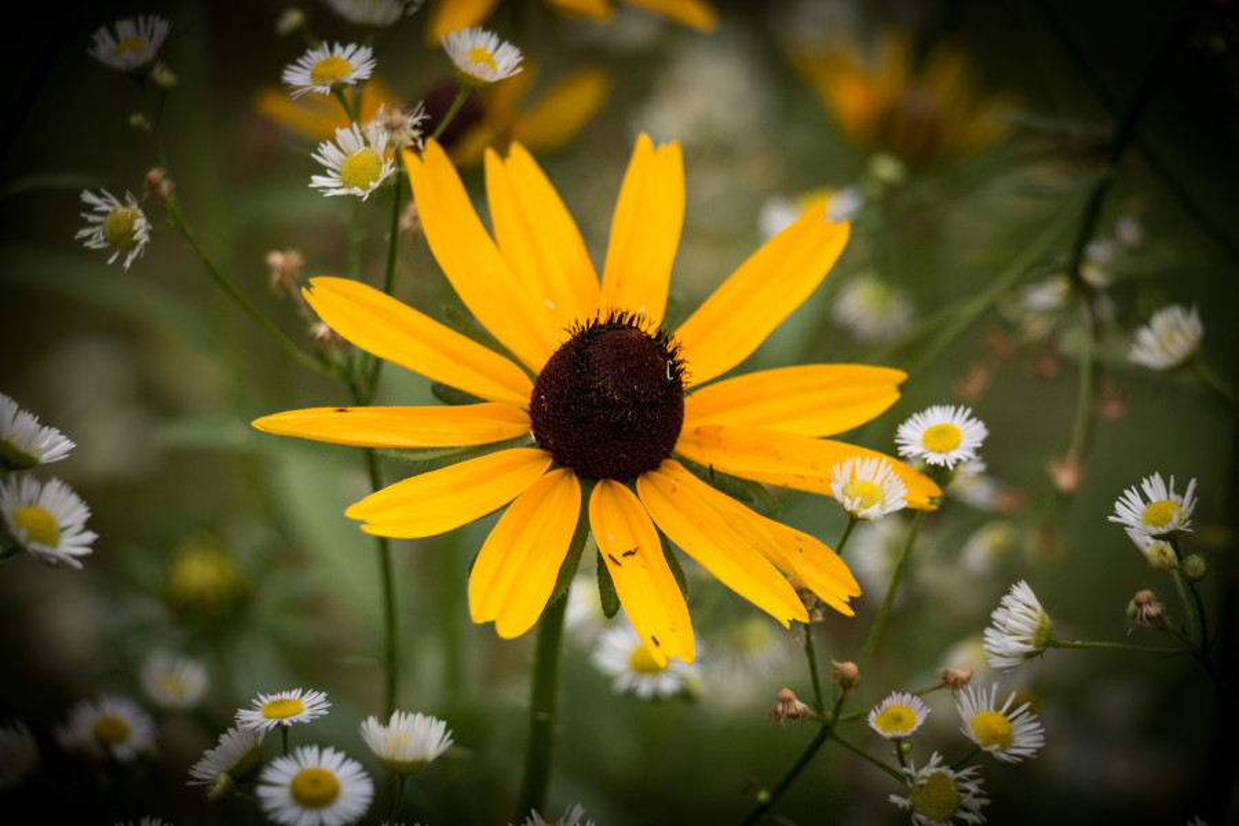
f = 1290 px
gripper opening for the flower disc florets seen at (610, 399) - 0.017 metres
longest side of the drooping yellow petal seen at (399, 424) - 0.030 metres
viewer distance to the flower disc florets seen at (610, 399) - 0.139 metres
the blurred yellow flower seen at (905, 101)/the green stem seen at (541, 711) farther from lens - the blurred yellow flower
